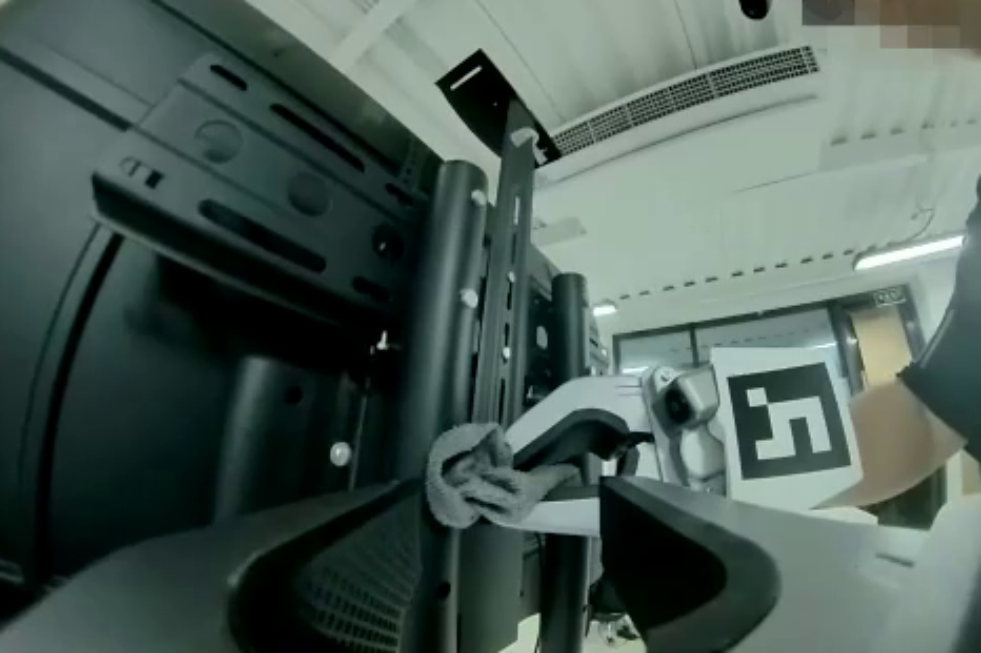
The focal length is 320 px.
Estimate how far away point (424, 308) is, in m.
0.20
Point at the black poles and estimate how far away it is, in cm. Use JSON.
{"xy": [451, 321], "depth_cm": 20.6}
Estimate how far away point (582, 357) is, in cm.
37.9
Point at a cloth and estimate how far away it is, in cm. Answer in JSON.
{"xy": [468, 483], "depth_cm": 14.5}
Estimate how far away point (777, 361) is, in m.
0.13
